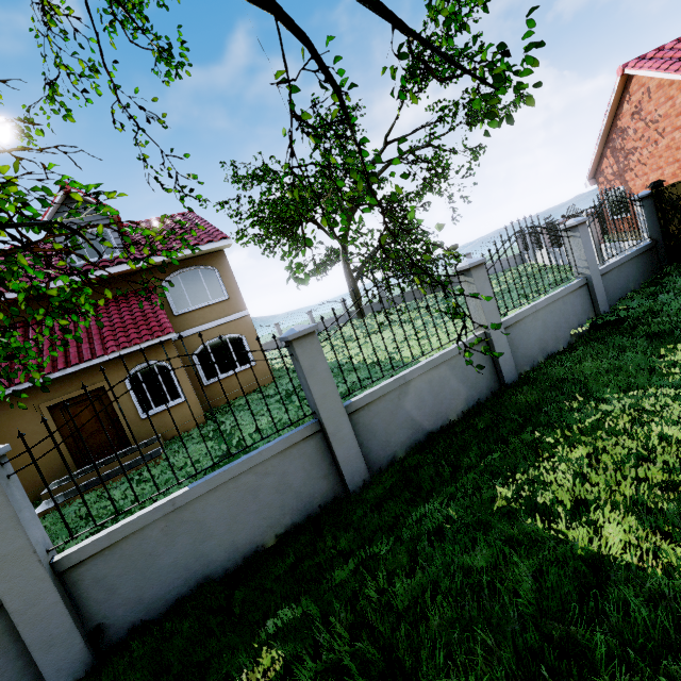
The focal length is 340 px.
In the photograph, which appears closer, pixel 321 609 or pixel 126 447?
pixel 321 609

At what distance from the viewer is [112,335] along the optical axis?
432 inches

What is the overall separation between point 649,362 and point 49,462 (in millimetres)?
14559

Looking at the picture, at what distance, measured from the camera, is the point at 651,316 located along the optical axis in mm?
7168

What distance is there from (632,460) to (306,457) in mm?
3820

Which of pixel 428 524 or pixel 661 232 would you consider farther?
pixel 661 232

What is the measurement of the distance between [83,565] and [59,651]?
78 cm

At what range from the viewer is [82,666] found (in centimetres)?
356

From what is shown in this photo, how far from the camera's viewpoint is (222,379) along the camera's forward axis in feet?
46.2

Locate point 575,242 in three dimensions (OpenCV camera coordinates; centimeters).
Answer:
(551, -231, 800)

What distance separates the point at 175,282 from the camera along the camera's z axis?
1350 cm

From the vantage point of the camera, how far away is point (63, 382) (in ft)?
33.2

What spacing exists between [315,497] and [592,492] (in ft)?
11.0

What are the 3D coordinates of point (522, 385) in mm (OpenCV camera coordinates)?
(3383, 838, 6312)

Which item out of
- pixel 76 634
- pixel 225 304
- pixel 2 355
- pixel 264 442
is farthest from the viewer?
pixel 225 304

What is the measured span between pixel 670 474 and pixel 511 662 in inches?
95.4

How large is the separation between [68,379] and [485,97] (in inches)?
484

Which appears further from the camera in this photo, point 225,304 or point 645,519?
point 225,304

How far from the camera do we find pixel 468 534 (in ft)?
11.3

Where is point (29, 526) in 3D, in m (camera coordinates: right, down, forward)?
(-3.21, 1.91, 3.51)

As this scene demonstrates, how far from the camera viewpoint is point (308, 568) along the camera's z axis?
158 inches

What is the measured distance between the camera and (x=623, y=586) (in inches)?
99.7

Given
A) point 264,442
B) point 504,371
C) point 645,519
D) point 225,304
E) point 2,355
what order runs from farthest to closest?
point 225,304, point 264,442, point 504,371, point 2,355, point 645,519
